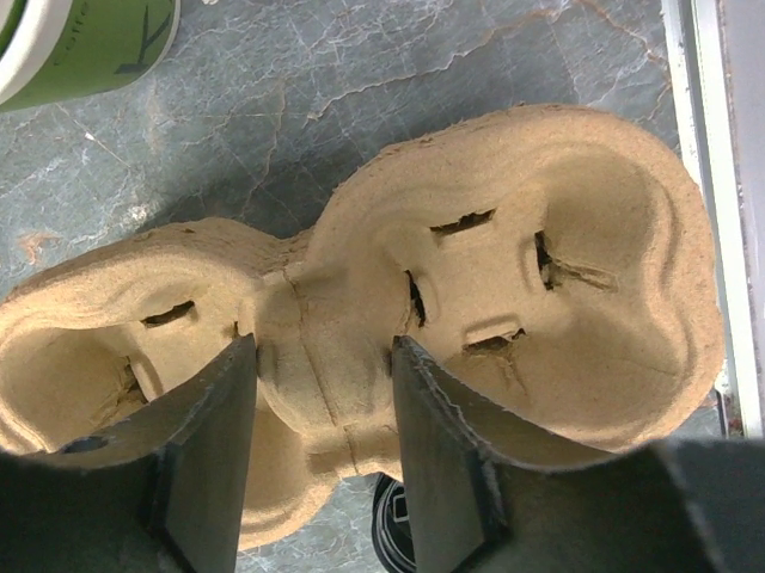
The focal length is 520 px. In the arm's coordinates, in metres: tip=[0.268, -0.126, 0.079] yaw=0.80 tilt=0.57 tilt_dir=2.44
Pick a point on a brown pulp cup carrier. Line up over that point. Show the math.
Brown pulp cup carrier: at (509, 244)
Spot straight below the gripper: (324, 346)
Error right in the image ≈ 0.060 m
Error up in the image ≈ 0.022 m
Image right, in the arm's axes = (cos(yaw), sin(yaw)) = (cos(0.80), sin(0.80)) = (0.697, 0.717)
Image up, in the arm's axes = (-sin(yaw), cos(yaw)) = (-0.717, 0.697)
Move = error right · image right + error up · image up = 0.060 · (0.697, 0.717) + 0.022 · (-0.717, 0.697) = (0.026, 0.058) m
New position = tip + move = (0.268, -0.126) + (0.026, 0.058) = (0.294, -0.068) m
Length of the move = √(0.026² + 0.058²) = 0.064 m
Lined up already (within 0.02 m)? 0.064 ≥ 0.02, so no
